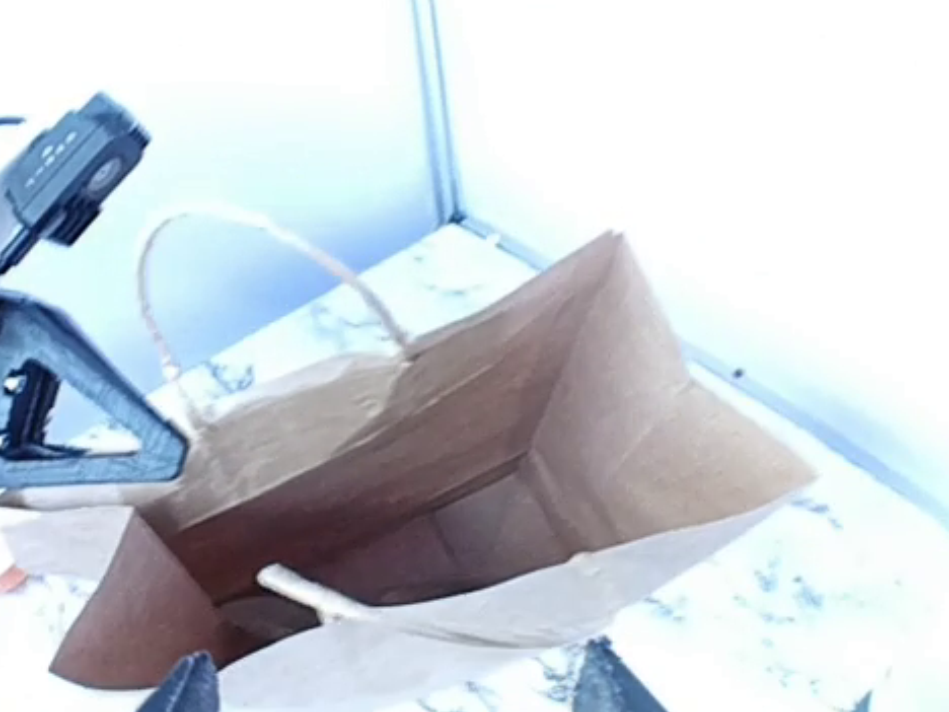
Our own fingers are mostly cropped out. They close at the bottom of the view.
So if I just push forward from here, do I pass within 50 millimetres of the bag at (345, 471)? Reply YES or NO. NO
Need depth of the bag at (345, 471) from the camera. [mm] 280 millimetres
